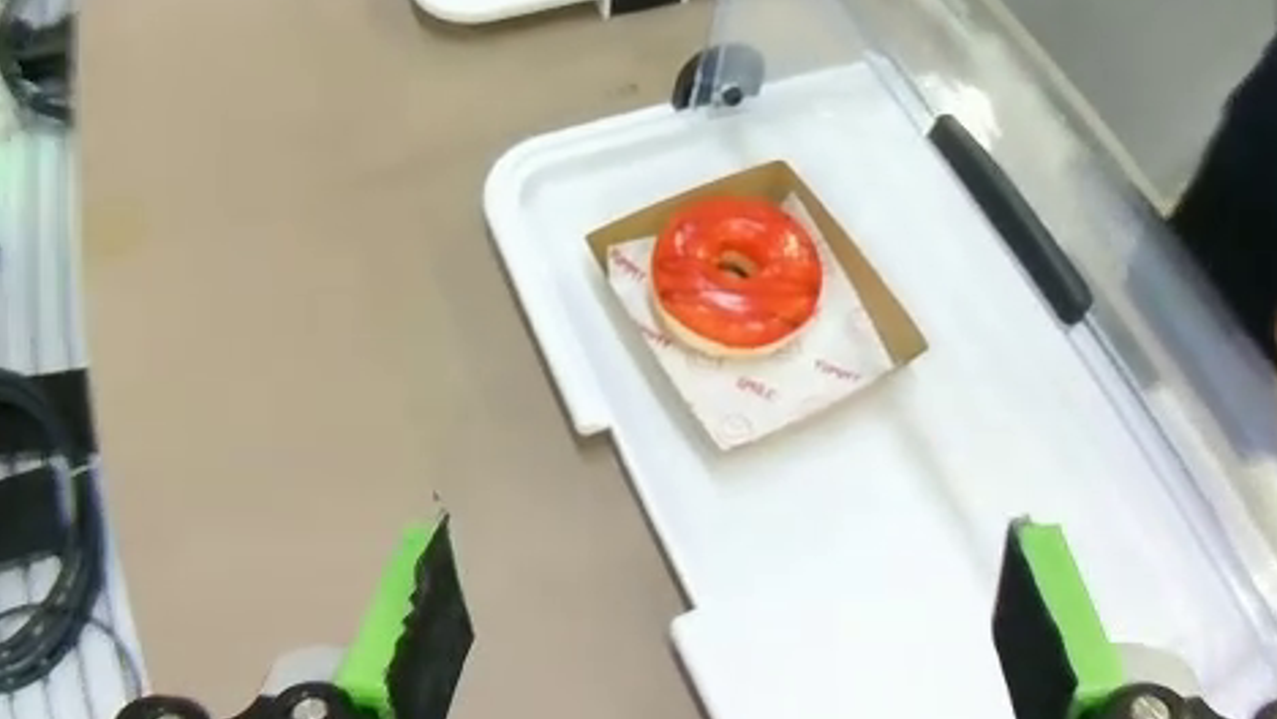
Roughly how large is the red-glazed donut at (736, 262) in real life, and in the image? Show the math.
Physical size ≈ 8.8 cm
Edges: (652, 276), (820, 276)
Apparent size = 820 - 652 = 168 px
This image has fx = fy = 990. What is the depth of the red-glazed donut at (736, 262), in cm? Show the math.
Distance = focal length · physical size / apparent size = 990 · 8.8 / 168 = 51.9 cm
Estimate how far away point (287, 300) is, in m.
0.504
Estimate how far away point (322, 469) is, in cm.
45.5
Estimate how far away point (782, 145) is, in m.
0.593
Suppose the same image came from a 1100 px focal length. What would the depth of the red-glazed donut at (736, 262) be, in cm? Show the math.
Distance = focal length · physical size / apparent size = 1100 · 8.8 / 168 = 57.6 cm
